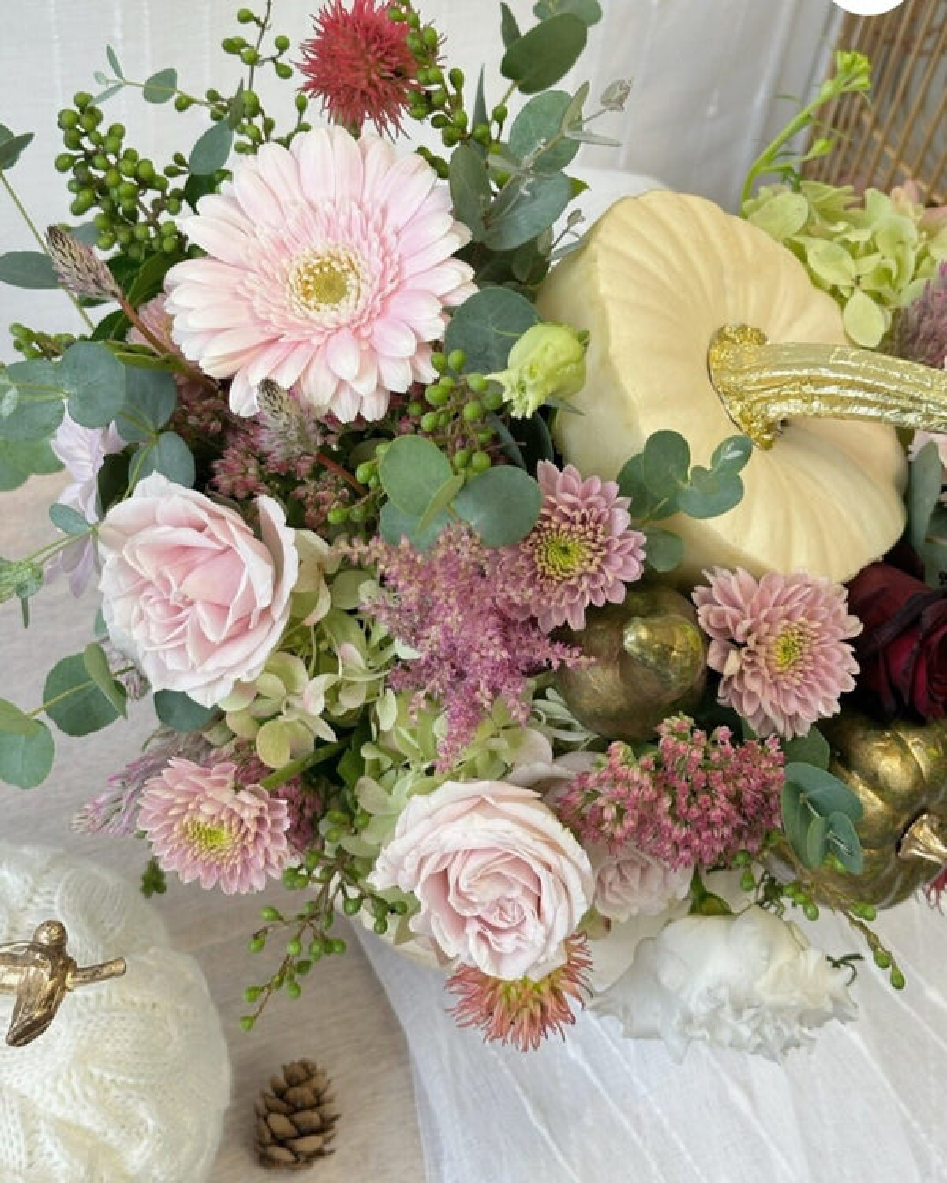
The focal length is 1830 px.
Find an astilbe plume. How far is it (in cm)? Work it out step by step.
Location: (458, 631)
Edges: (404, 540), (518, 720)
Size in the image = sqrt((518 - 404)^2 + (720 - 540)^2) = 213 px
Actual size: about 6.4 cm
Depth = focal length * actual size / size in the image = 1830 * 6.4 / 213 = 55.0 cm
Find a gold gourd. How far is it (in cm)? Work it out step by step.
Location: (636, 663)
Edges: (587, 726), (685, 598)
Size in the image = sqrt((685 - 587)^2 + (726 - 598)^2) = 161 px
Actual size: about 5.0 cm
Depth = focal length * actual size / size in the image = 1830 * 5.0 / 161 = 56.8 cm
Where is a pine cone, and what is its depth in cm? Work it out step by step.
Location: (295, 1117)
Edges: (284, 1166), (310, 1060)
Size in the image = sqrt((310 - 284)^2 + (1166 - 1060)^2) = 109 px
Actual size: about 4.3 cm
Depth = focal length * actual size / size in the image = 1830 * 4.3 / 109 = 72.2 cm
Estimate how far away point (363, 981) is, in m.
0.776
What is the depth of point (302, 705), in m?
0.581
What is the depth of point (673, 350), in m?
0.612
